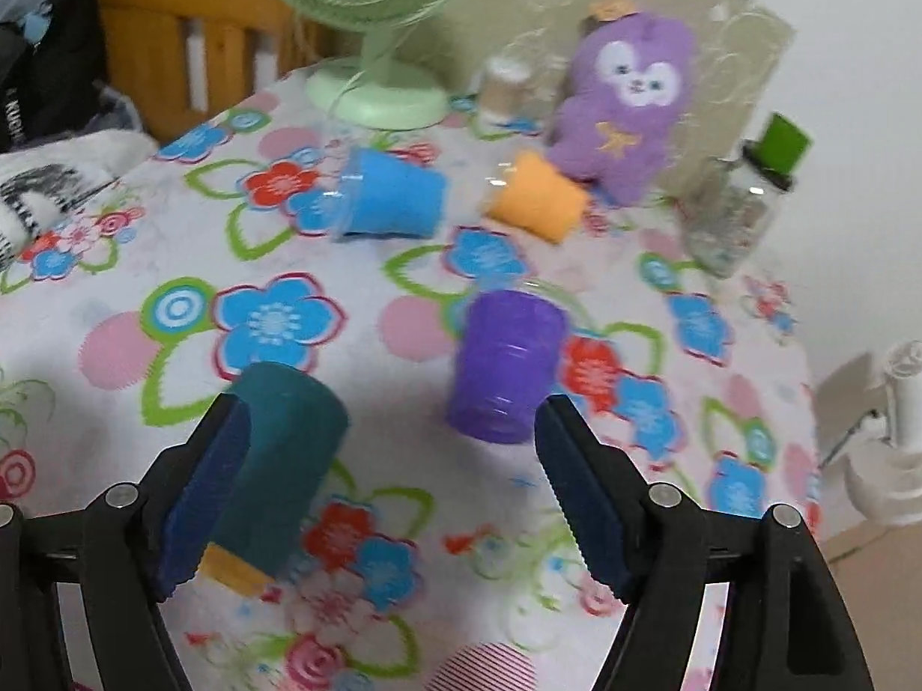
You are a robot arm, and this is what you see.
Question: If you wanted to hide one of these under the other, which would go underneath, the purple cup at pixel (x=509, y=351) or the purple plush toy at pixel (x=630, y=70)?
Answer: The purple cup.

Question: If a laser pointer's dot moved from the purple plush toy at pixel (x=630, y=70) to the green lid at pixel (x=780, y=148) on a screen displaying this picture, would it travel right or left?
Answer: Right.

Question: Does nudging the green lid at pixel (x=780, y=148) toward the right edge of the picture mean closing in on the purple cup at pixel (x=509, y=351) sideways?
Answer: No.

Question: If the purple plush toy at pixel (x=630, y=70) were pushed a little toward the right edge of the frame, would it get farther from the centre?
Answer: Yes.

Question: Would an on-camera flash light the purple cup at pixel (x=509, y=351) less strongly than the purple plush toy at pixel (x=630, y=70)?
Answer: No.

